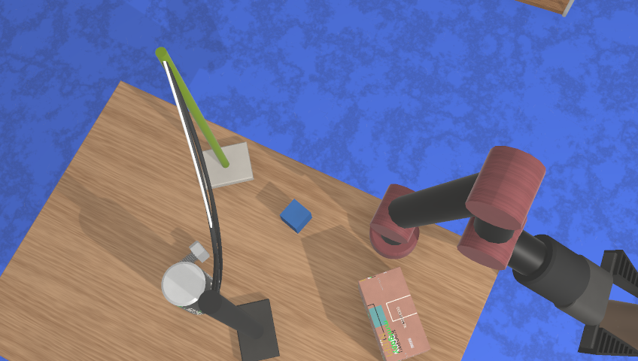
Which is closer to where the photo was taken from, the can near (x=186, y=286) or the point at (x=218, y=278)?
point at (x=218, y=278)
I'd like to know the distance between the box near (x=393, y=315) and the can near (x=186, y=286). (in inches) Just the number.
12.1
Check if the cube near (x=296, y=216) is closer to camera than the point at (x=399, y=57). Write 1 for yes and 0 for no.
1
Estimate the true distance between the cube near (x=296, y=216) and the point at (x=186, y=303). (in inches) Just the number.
9.0
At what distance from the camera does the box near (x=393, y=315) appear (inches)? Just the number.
41.5
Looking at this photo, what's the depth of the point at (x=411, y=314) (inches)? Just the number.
41.4
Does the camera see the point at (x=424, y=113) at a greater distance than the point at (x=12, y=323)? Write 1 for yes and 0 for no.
1
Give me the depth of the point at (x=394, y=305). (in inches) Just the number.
41.6
